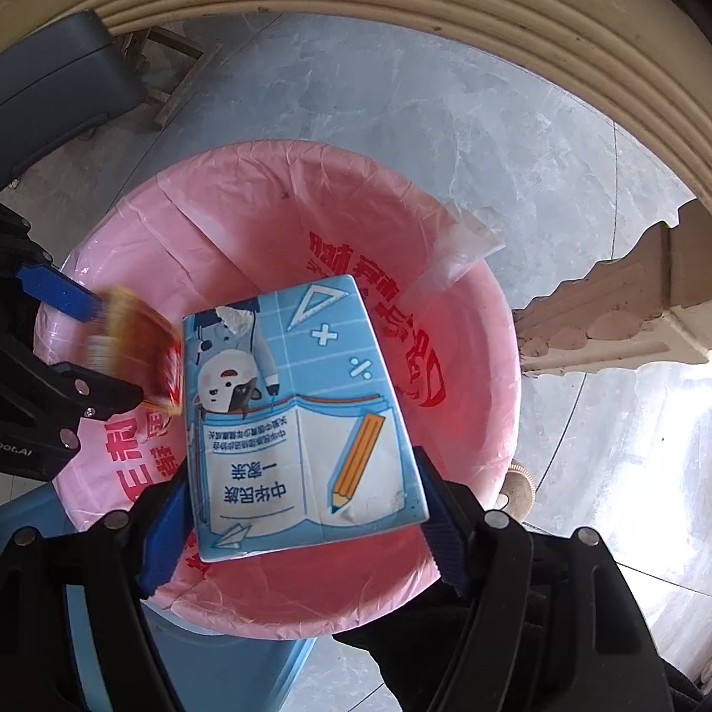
Q: How far should the jaws open to grab the blue tissue pack? Don't use digits.
A: six centimetres
